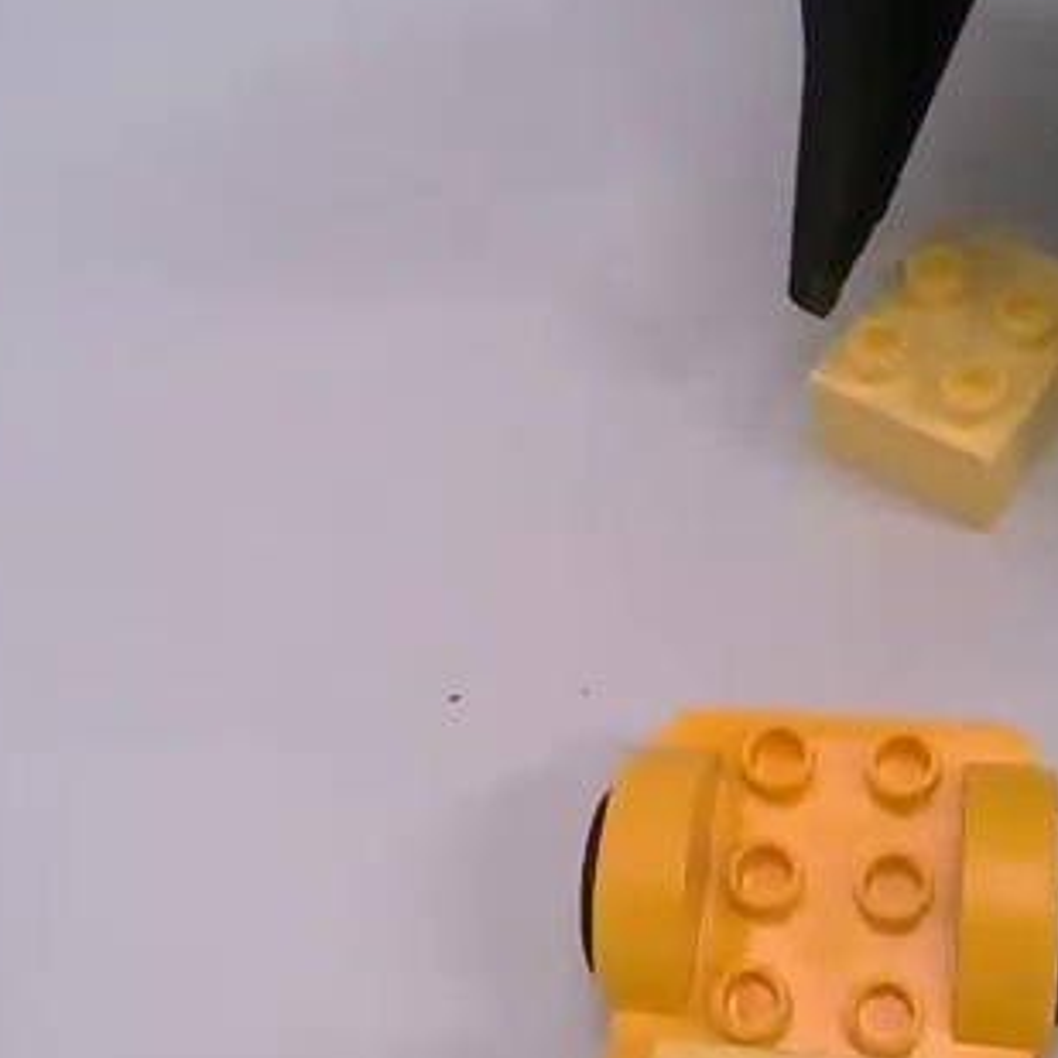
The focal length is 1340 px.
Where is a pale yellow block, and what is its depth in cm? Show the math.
Location: (946, 388)
Edges: (890, 482), (1020, 249)
Apparent size = sqrt((1020 - 890)^2 + (482 - 249)^2) = 267 px
Actual size ≈ 4.1 cm
Depth = focal length * actual size / apparent size = 1340 * 4.1 / 267 = 20.6 cm
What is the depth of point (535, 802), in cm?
20.1
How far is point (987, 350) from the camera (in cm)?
19.9
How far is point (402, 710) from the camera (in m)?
0.21
